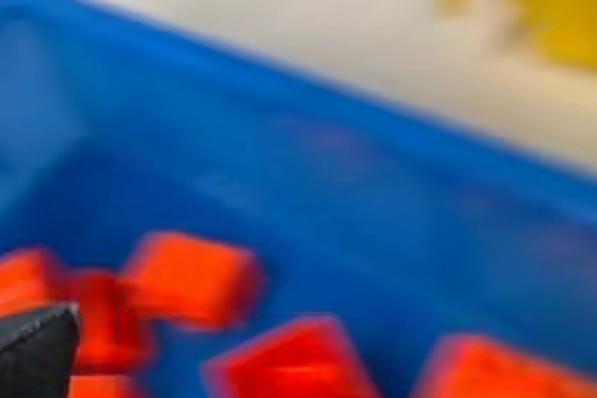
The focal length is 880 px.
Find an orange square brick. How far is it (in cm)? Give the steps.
Pixel: (200, 284)
Edge pixels: (183, 323), (203, 239)
Span in pixels = √((203 - 183)² + (323 - 239)²) = 86 px
Actual span ≈ 2.5 cm
Distance from the camera = focal length × actual span / span in pixels = 880 × 2.5 / 86 = 25.6 cm
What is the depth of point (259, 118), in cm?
22.1
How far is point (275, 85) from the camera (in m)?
0.21
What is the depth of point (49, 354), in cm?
9.2
